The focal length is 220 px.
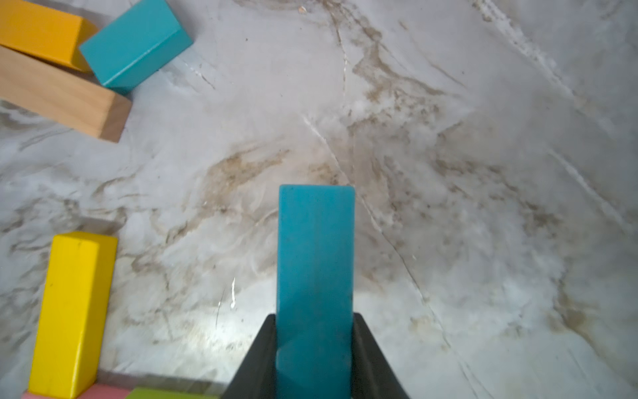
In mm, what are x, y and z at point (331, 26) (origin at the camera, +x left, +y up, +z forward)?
(-11, 106, 148)

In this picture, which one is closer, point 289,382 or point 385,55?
point 289,382

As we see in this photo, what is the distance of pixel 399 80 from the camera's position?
0.479 ft

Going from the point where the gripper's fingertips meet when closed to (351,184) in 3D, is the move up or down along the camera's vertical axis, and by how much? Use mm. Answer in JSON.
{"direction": "up", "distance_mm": 59}

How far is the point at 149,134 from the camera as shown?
151 mm

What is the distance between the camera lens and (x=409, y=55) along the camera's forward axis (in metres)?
0.146

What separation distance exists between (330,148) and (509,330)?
155 mm

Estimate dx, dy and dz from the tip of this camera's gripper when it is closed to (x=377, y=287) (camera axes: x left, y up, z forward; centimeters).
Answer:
(-4.0, -0.3, 4.8)

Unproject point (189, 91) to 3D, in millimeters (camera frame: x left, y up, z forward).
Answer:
(84, 67, 151)

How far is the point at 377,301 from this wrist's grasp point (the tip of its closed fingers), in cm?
6.3

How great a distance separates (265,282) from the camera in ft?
0.478

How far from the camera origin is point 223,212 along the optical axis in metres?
0.148

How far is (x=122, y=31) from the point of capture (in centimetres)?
13.9

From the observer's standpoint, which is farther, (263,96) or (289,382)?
(263,96)

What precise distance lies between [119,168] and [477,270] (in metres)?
0.242

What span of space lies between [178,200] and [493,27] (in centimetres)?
23.2

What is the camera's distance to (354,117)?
0.146 metres

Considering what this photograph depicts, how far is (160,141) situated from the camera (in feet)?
0.493

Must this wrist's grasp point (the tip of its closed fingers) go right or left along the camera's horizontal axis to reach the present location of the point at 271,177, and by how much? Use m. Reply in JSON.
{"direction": "left", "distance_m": 0.029}

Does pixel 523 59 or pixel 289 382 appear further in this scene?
pixel 523 59

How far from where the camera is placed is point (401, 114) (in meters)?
0.145

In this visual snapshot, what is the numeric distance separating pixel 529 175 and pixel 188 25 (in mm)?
242

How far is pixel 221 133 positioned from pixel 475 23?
179 millimetres

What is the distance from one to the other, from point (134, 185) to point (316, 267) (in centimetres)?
14.2

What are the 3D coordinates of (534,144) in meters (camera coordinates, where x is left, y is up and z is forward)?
(-0.140, 0.032, 0.142)
